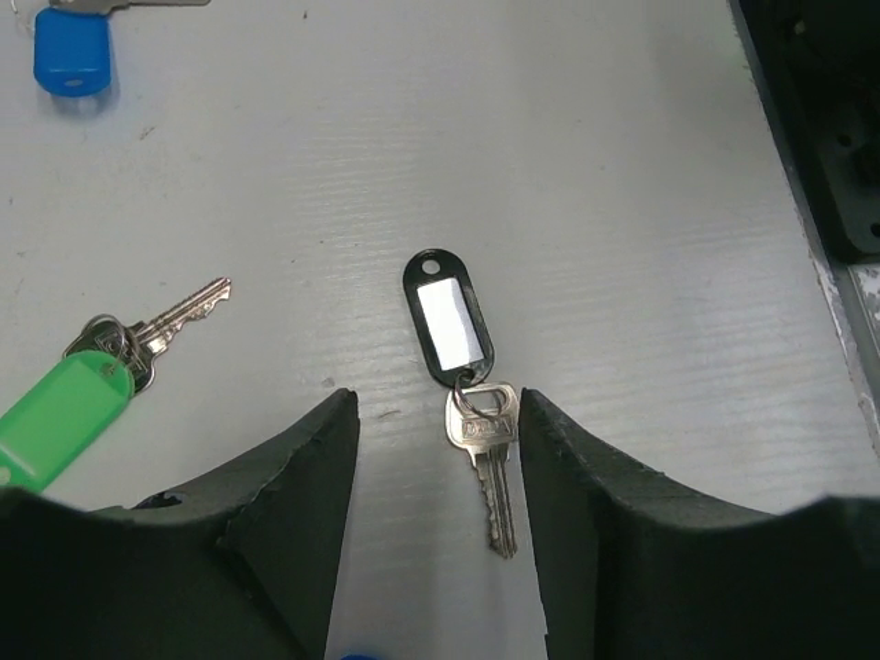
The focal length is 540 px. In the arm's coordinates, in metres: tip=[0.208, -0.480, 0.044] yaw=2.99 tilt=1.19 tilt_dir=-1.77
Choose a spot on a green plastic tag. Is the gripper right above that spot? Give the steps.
Green plastic tag: at (59, 418)
Spot straight below the gripper: (433, 414)
Offset right in the picture ≈ -0.107 m
Offset up in the picture ≈ -0.005 m
Picture right, in the arm's axes = (cos(yaw), sin(yaw)) = (cos(2.99), sin(2.99)) = (-0.989, 0.151)
Picture up, in the arm's axes = (-sin(yaw), cos(yaw)) = (-0.151, -0.989)
Move = offset right × picture right + offset up × picture up = -0.107 × (-0.989, 0.151) + (-0.005) × (-0.151, -0.989) = (0.107, -0.011) m
New position = tip + move = (0.208, -0.480) + (0.107, -0.011) = (0.315, -0.491) m
Distance to move = √(0.107² + (-0.011)²) = 0.108 m
Lined up (within 0.02 m)? 0.108 ≥ 0.02, so no
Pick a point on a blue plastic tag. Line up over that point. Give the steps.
Blue plastic tag: at (72, 41)
Spot straight below the gripper: (433, 414)
Offset right in the picture ≈ -0.125 m
Offset up in the picture ≈ 0.121 m
Picture right, in the arm's axes = (cos(yaw), sin(yaw)) = (cos(2.99), sin(2.99)) = (-0.989, 0.151)
Picture up, in the arm's axes = (-sin(yaw), cos(yaw)) = (-0.151, -0.989)
Move = offset right × picture right + offset up × picture up = -0.125 × (-0.989, 0.151) + 0.121 × (-0.151, -0.989) = (0.105, -0.139) m
New position = tip + move = (0.208, -0.480) + (0.105, -0.139) = (0.313, -0.619) m
Distance to move = √(0.105² + (-0.139)²) = 0.174 m
Already lined up (within 0.02 m)? 0.174 ≥ 0.02, so no
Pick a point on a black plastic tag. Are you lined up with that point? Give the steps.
Black plastic tag: at (444, 308)
Spot straight below the gripper: (433, 414)
Offset right in the picture ≈ 0.004 m
Offset up in the picture ≈ 0.035 m
Picture right, in the arm's axes = (cos(yaw), sin(yaw)) = (cos(2.99), sin(2.99)) = (-0.989, 0.151)
Picture up, in the arm's axes = (-sin(yaw), cos(yaw)) = (-0.151, -0.989)
Move = offset right × picture right + offset up × picture up = 0.004 × (-0.989, 0.151) + 0.035 × (-0.151, -0.989) = (-0.009, -0.034) m
New position = tip + move = (0.208, -0.480) + (-0.009, -0.034) = (0.199, -0.514) m
Distance to move = √((-0.009)² + (-0.034)²) = 0.035 m
Lined up (within 0.02 m)? 0.035 ≥ 0.02, so no
